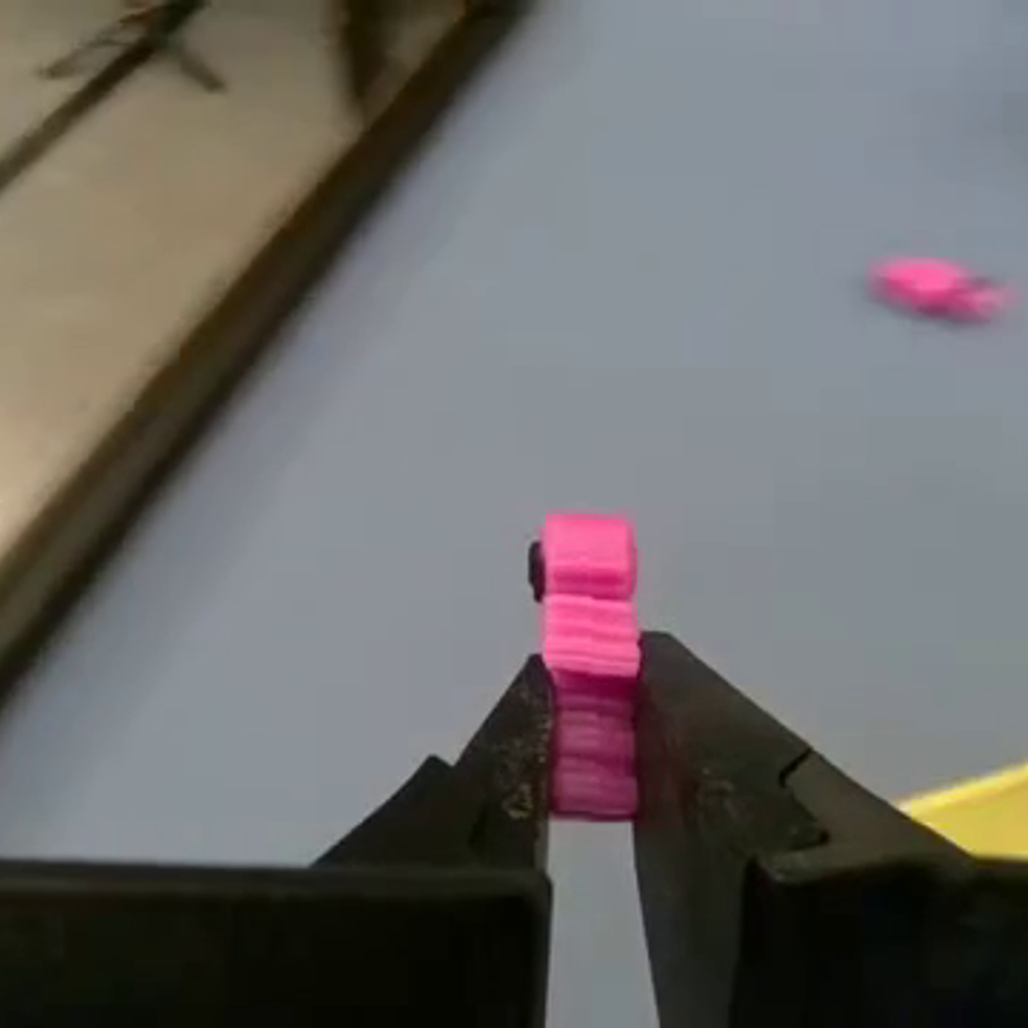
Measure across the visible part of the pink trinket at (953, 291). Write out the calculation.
True size ~ 4.3 cm
Edge pixels: (869, 273), (1003, 303)
Size in the image = sqrt((1003 - 869)**2 + (303 - 273)**2) = 137 px
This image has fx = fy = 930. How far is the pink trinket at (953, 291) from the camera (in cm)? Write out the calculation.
Distance from the camera = focal length * true size / size in the image = 930 * 4.3 / 137 = 29.2 cm
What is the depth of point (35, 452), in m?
1.37
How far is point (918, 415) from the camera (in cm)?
28.2
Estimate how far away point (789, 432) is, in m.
0.28
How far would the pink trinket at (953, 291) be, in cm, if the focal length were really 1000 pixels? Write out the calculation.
Distance from the camera = focal length * true size / size in the image = 1000 * 4.3 / 137 = 31.4 cm
